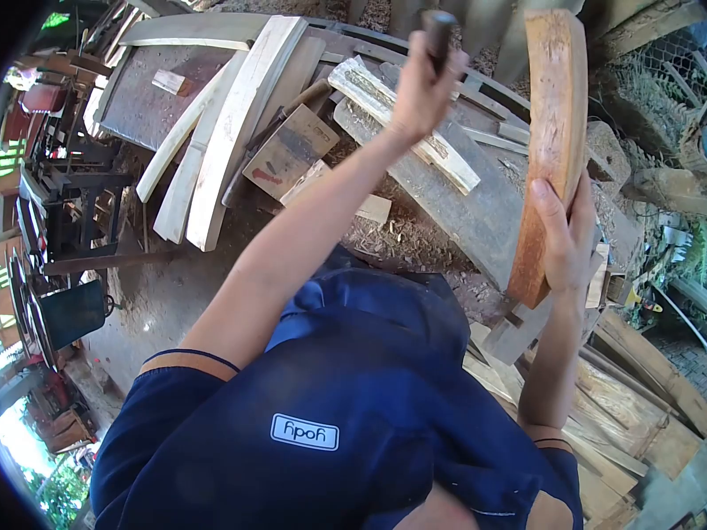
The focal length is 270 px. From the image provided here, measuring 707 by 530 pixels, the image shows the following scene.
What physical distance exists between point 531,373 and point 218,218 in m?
0.695

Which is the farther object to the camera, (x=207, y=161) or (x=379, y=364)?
(x=207, y=161)

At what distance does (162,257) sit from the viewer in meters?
1.392

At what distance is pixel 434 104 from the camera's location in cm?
22.1

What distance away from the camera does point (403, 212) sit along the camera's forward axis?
0.578 metres

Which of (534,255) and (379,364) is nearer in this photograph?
(379,364)

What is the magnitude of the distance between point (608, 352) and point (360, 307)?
1.320m

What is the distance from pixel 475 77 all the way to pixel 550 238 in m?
0.615

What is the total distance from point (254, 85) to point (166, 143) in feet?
1.167

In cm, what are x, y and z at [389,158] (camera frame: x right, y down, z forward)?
(3.6, -10.9, 26.0)

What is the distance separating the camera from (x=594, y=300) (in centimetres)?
50.5

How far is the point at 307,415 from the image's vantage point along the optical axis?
13.6cm

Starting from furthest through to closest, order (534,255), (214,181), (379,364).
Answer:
(214,181) > (534,255) > (379,364)

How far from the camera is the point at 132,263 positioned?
140.6 centimetres

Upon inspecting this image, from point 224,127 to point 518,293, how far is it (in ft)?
2.147

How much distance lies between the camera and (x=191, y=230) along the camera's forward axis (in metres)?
0.631

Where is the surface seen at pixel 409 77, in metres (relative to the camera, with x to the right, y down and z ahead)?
(0.052, -0.187, 0.219)

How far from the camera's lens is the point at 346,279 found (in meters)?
0.372

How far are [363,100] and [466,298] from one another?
484mm

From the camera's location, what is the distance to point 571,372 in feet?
0.701

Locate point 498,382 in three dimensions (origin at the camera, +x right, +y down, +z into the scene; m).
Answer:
(0.603, 0.501, 0.956)

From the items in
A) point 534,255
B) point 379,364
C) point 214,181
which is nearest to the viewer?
point 379,364
